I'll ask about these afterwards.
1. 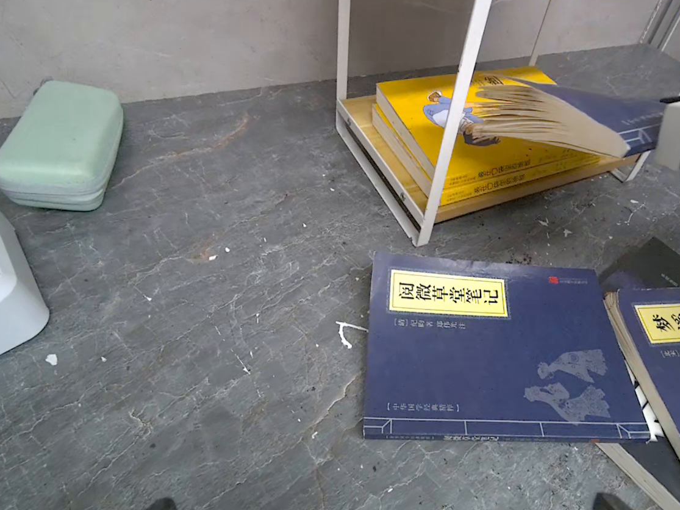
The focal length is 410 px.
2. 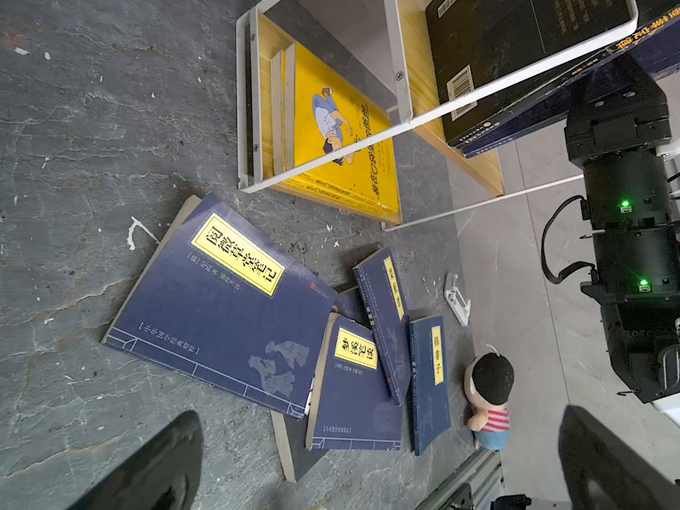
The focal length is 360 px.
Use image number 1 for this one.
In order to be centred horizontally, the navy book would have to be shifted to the left.
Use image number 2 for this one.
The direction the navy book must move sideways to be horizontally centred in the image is right.
